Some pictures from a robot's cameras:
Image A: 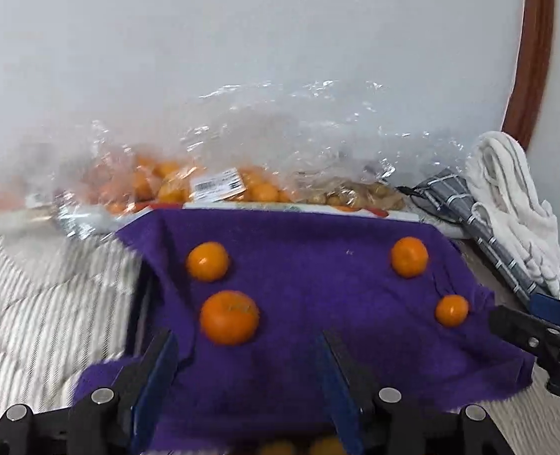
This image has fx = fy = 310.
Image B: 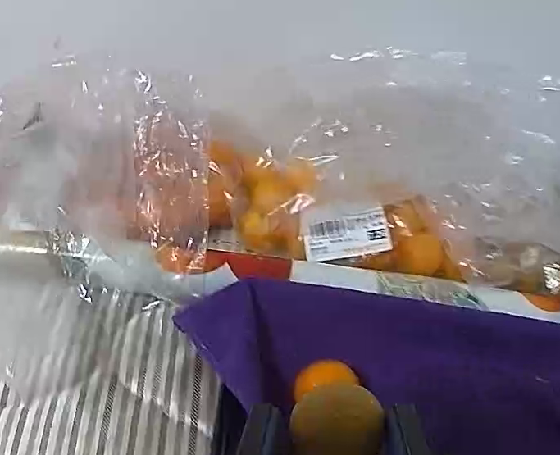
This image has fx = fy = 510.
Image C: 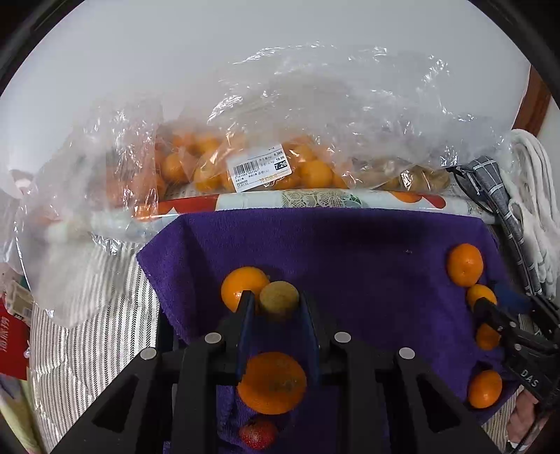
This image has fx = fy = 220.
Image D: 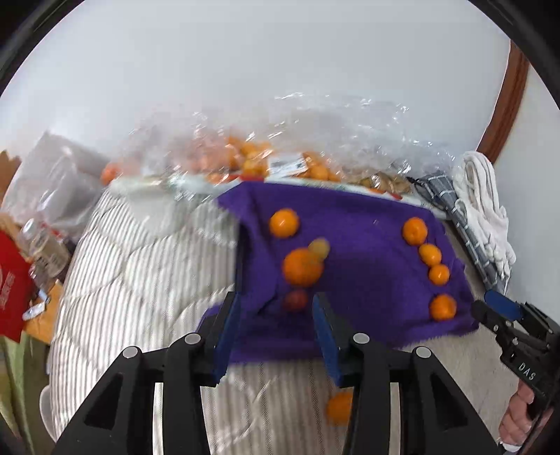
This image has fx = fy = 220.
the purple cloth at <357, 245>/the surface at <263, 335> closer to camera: The surface at <263, 335>.
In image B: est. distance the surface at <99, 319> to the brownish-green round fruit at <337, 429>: 21.8 cm.
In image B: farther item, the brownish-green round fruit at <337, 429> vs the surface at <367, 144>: The surface at <367, 144>.
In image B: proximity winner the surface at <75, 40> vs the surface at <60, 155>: The surface at <60, 155>.
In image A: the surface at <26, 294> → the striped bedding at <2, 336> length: 5.1 cm.
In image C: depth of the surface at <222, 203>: 16.6 cm.
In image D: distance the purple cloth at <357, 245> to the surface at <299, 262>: 10.8 cm.
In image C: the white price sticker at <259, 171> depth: 19.6 cm.
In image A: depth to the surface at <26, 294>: 20.5 cm.
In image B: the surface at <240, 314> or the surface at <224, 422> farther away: The surface at <240, 314>.
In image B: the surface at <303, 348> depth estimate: 27.5 cm.
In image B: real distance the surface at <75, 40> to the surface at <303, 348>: 28.8 cm.
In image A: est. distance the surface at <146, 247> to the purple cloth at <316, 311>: 15.1 cm.
